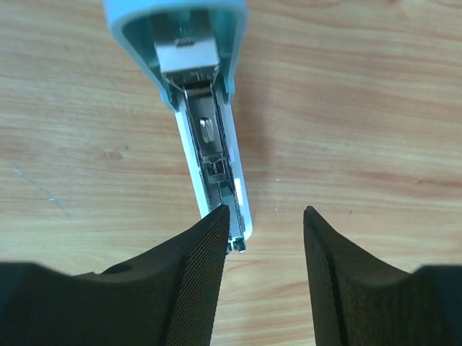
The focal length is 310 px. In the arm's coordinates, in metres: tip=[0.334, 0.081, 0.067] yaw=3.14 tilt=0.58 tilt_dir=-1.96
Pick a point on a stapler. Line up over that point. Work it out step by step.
Stapler: at (180, 35)
Spot straight below the gripper: (249, 176)
Gap right in the picture: about -0.030 m
Gap up in the picture: about 0.075 m
Picture right, in the arm's axes = (cos(yaw), sin(yaw)) = (cos(3.14), sin(3.14)) = (-1.000, 0.002)
Picture up, in the arm's axes = (-sin(yaw), cos(yaw)) = (-0.002, -1.000)
Move = gap right * picture right + gap up * picture up = -0.030 * (-1.000, 0.002) + 0.075 * (-0.002, -1.000) = (0.030, -0.075) m
New position = tip + move = (0.334, 0.081) + (0.030, -0.075) = (0.364, 0.006) m
Length of the move = sqrt(0.030^2 + (-0.075)^2) = 0.081 m
Lined up to begin with (within 0.02 m)? 0.081 >= 0.02, so no
